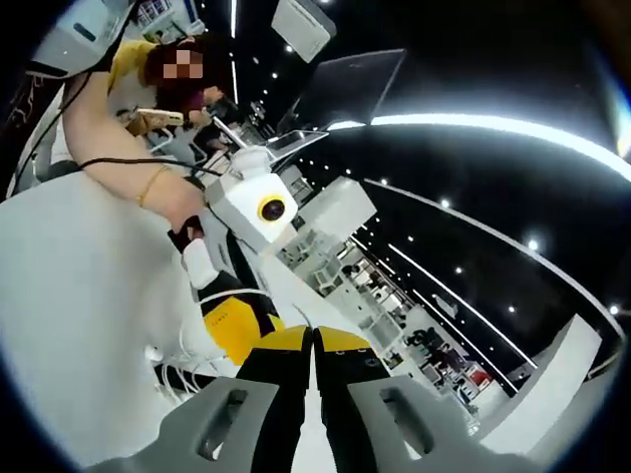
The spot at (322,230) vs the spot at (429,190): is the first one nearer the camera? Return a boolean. False
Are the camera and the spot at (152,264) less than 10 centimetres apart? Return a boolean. False
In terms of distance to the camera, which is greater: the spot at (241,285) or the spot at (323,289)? The spot at (323,289).
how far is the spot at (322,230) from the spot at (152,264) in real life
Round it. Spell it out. Four hundred sixty-one centimetres.
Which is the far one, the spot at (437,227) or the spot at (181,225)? The spot at (437,227).
